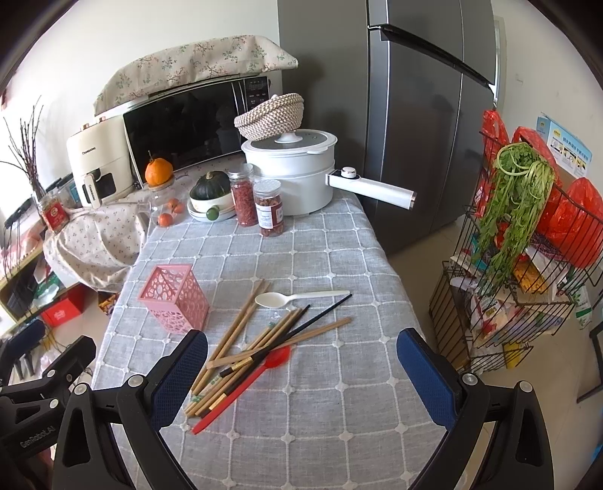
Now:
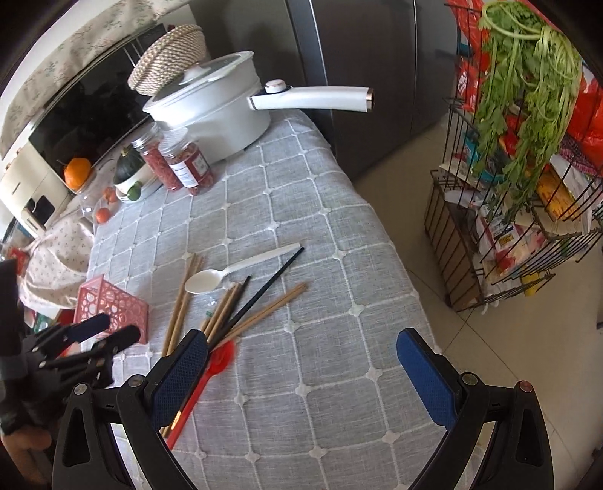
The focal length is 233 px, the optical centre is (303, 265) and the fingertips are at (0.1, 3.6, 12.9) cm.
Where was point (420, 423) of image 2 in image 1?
[422, 421]
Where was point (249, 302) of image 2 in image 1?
[307, 322]
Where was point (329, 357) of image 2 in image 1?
[362, 367]
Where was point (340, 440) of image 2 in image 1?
[364, 427]
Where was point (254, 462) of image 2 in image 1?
[288, 443]
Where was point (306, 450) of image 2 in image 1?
[336, 434]
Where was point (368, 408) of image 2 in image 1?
[386, 405]
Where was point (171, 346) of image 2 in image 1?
[229, 342]
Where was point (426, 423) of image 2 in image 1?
[427, 421]
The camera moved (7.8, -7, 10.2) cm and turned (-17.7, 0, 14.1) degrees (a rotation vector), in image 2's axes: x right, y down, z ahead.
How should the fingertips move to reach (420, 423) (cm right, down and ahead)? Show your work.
Match in image 1: (422, 421)
Lens distortion: large, but it mostly cancels out here
Without the rotation = (422, 421) rotated by (17.7, 0, -14.1) degrees = (430, 305)
Disparity in y = 305 - 423 = -118 px
Pixels from centre = 305 - 265 = 40 px
Depth = (focal length * move down - pixels from centre * move ahead) / disparity = (233 * (-7) - 40 * 10.2) / (-118) = (-1631 - 408) / (-118) = -2039 / (-118) = 17.3 cm
Right of the camera ~ 11.9 cm
Down from the camera ~ 16.0 cm
From the fingertips = (right, down, depth) - fingertips = (11.9, 16.0, 17.3) - (0.1, 3.6, 12.9) = (11.8, 12.4, 4.4) cm
Between the fingers? no
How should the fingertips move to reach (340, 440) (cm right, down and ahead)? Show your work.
Match in image 1: (364, 427)
Lens distortion: large, but it mostly cancels out here
Without the rotation = (364, 427) rotated by (17.7, 0, -14.1) degrees = (380, 321)
Disparity in y = 321 - 440 = -119 px
Pixels from centre = 321 - 265 = 56 px
Depth = (focal length * move down - pixels from centre * move ahead) / disparity = (233 * (-7) - 56 * 10.2) / (-119) = (-1631 - 571.2) / (-119) = -2202.2 / (-119) = 18.5 cm
Right of the camera ~ 3.8 cm
Down from the camera ~ 17.8 cm
From the fingertips = (right, down, depth) - fingertips = (3.8, 17.8, 18.5) - (0.1, 3.6, 12.9) = (3.7, 14.2, 5.6) cm
Between the fingers? no
